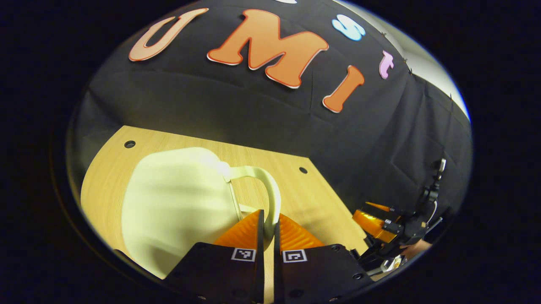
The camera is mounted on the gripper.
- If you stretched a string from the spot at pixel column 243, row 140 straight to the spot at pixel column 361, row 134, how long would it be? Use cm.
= 62.6
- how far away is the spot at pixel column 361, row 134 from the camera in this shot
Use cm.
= 59.0
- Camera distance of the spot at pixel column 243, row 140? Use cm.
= 66.1
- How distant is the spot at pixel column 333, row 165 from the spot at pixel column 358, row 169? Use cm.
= 16.8
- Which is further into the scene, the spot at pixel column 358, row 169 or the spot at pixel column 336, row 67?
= spot at pixel column 358, row 169
